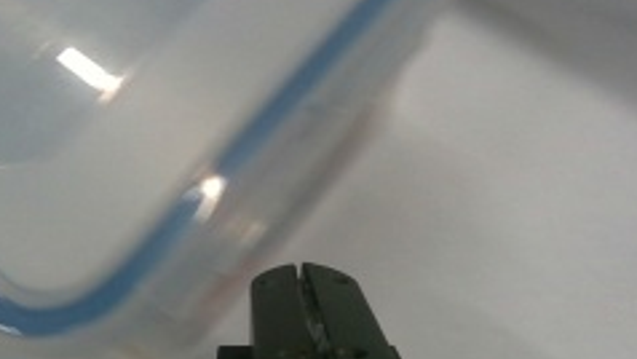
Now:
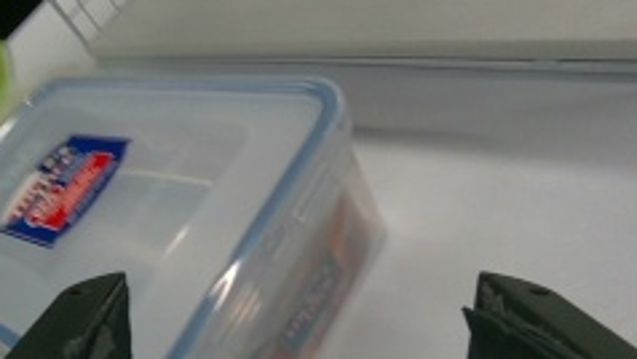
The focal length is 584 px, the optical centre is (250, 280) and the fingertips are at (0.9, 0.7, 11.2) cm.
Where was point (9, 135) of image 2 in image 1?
out of view
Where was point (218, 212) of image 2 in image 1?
[212, 48]
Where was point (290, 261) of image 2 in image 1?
[305, 167]
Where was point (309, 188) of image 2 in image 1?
[362, 71]
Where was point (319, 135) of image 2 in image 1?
out of view
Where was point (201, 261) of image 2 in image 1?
[174, 129]
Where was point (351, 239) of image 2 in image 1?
[362, 127]
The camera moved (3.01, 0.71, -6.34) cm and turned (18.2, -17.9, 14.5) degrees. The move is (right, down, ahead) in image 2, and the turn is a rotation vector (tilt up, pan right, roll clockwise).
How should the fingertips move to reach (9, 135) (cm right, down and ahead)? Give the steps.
In image 1: out of view, so can't triangulate
Depth by eye ≈ 27.6 cm
Right of the camera = (x − centre x) × depth ÷ focal length = (9 − 250) × 27.6 ÷ 584 = -11.4 cm
Down from the camera = (y − centre y) × depth ÷ focal length = (135 − 280) × 27.6 ÷ 584 = -6.9 cm
From the fingertips = (right, down, depth) − fingertips = (-11.4, -6.9, 27.6) − (0.9, 0.7, 11.2) = (-12.3, -7.6, 16.4) cm
Between the fingers? no
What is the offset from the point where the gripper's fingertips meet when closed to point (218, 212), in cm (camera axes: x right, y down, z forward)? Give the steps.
In image 1: (212, 48)
Lens distortion: small
Corrected for the turn = (212, 48) rotated by (-18.2, 17.9, -14.5) degrees = (361, 235)
Shift in x = 361 − 218 = 143 px
Pixels from centre = 361 − 250 = 111 px
Depth = (focal length × move right − pixels from centre × move ahead) ÷ shift = (584 × 3.01 − 111 × (-6.34)) ÷ 143 = (1757.84 − (-703.74)) ÷ 143 = 2461.58 ÷ 143 = 17.2 cm
Right of the camera = (x − centre x) × depth ÷ focal length = (218 − 250) × 17.2 ÷ 584 = -0.9 cm
Down from the camera = (y − centre y) × depth ÷ focal length = (212 − 280) × 17.2 ÷ 584 = -2.0 cm
From the fingertips = (right, down, depth) − fingertips = (-0.9, -2.0, 17.2) − (0.9, 0.7, 11.2) = (-1.8, -2.7, 6.0) cm
Between the fingers? no
